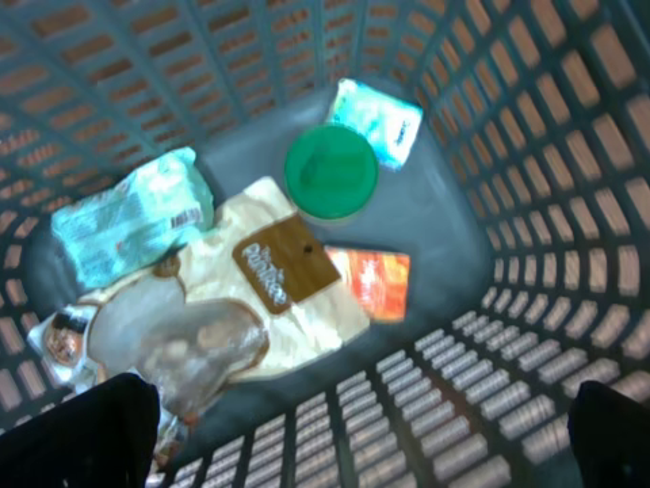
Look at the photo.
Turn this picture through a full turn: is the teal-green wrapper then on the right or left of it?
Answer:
left
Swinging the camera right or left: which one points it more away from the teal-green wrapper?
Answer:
right
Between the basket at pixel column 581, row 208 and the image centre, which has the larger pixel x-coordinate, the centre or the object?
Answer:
the object
